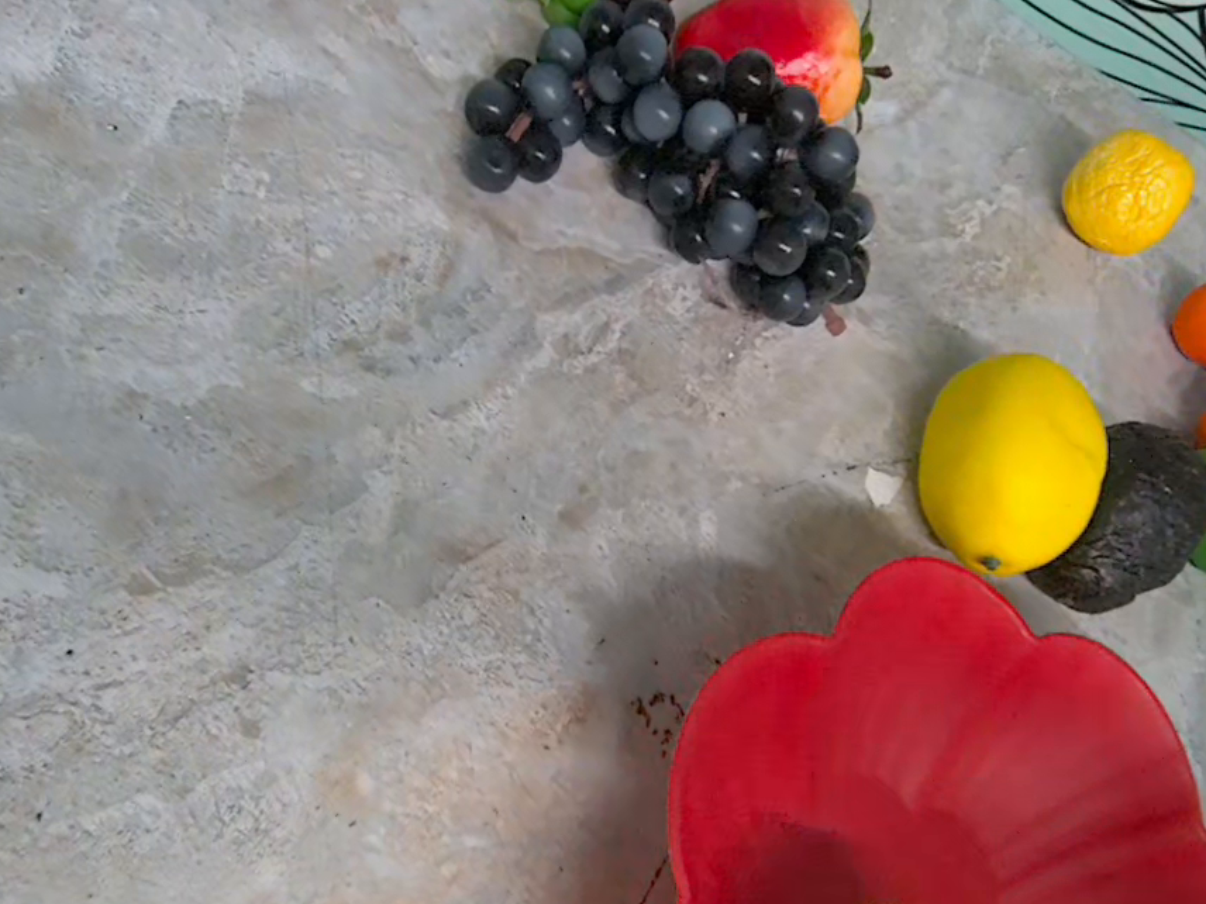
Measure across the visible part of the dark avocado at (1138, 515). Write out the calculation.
Physical size ~ 7.6 cm
Edges: (1086, 611), (1182, 435)
Size in pixels = sqrt((1182 - 1086)**2 + (611 - 435)**2) = 200 px
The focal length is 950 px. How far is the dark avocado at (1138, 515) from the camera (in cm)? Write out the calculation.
Distance = focal length * physical size / size in pixels = 950 * 7.6 / 200 = 36.1 cm
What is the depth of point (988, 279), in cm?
45.1
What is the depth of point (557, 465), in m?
0.32
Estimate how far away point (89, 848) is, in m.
0.23
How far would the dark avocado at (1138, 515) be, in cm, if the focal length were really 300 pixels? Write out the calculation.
Distance = focal length * physical size / size in pixels = 300 * 7.6 / 200 = 11.4 cm
